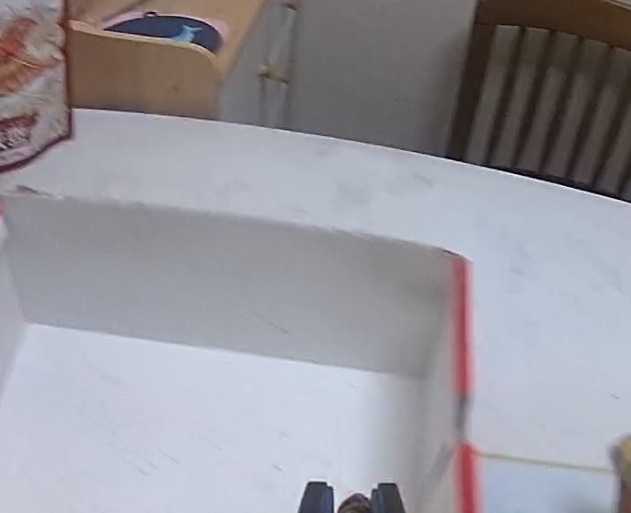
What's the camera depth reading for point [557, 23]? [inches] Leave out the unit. 41.2
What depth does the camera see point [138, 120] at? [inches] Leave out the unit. 25.5
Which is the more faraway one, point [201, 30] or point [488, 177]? point [201, 30]
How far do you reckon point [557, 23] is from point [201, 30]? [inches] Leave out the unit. 24.4
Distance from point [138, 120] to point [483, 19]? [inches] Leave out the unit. 24.9
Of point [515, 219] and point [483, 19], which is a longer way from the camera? point [483, 19]
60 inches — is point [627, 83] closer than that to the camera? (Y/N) Y
